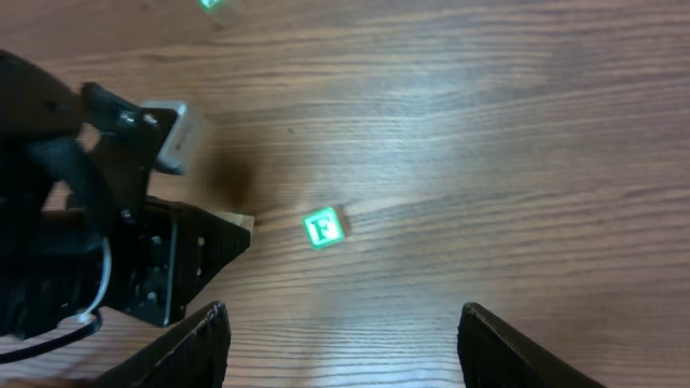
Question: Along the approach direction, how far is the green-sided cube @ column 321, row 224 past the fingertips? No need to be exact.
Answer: Roughly 19 centimeters ahead of the tips.

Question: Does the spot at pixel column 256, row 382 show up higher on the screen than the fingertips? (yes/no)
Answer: No.

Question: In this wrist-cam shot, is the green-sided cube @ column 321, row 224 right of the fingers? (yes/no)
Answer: No.

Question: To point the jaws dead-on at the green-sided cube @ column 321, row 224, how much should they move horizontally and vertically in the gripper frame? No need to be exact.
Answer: Move the gripper 2 centimeters left and 8 centimeters down.

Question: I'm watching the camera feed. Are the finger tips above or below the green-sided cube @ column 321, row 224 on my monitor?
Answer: In the picture, the finger tips are below the green-sided cube @ column 321, row 224.

